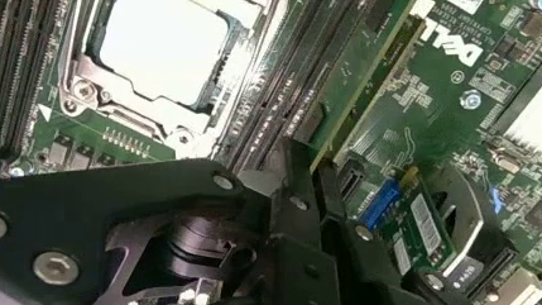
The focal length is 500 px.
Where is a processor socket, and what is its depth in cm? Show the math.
Pixel: (174, 18)
Opposite edges: (74, 3), (259, 59)
Apparent size = √((259 − 74)² + (59 − 3)²) = 193 px
Actual size ≈ 7.5 cm
Distance = focal length × actual size ÷ apparent size = 500 × 7.5 ÷ 193 = 19.4 cm
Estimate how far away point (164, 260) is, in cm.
10.7
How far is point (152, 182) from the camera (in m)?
0.101
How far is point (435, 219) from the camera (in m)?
0.176
